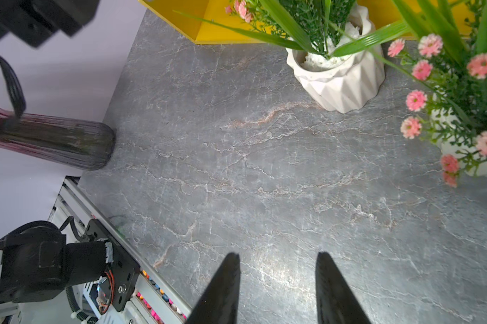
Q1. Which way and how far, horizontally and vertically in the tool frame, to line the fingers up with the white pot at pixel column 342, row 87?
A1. right by 6.3 centimetres, up by 2.3 centimetres

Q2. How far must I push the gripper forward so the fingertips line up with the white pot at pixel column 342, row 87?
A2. ~16.0 centimetres

